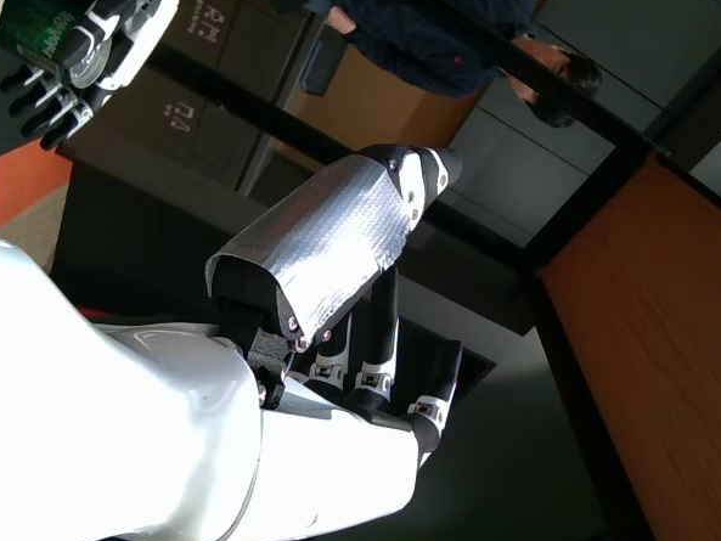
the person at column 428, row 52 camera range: 121.7 centimeters
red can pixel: red can not found
